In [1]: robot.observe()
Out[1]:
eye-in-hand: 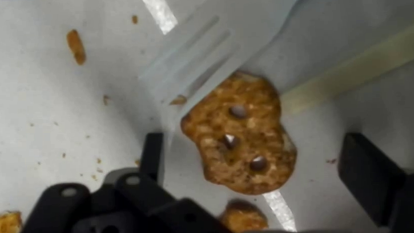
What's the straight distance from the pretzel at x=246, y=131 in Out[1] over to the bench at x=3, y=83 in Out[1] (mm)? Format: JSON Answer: {"estimate_mm": 105}
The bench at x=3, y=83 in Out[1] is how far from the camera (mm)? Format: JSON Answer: {"estimate_mm": 150}
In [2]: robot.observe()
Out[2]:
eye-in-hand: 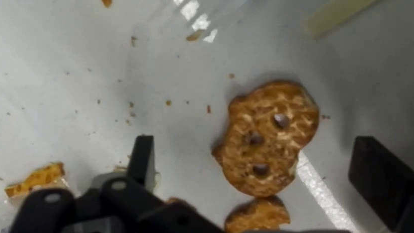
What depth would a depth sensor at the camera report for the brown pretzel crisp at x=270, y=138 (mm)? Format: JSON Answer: {"estimate_mm": 171}
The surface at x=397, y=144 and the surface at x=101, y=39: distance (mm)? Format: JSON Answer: {"estimate_mm": 142}
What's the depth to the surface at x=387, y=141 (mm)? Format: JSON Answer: {"estimate_mm": 174}
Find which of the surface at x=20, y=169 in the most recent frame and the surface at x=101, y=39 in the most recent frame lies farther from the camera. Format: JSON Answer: {"estimate": "surface at x=20, y=169 in the most recent frame"}
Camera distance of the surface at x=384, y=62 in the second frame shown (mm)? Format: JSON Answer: {"estimate_mm": 160}
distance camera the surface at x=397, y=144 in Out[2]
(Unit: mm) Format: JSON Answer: {"estimate_mm": 174}
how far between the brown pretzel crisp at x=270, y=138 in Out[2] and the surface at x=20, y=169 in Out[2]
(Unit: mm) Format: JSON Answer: {"estimate_mm": 131}
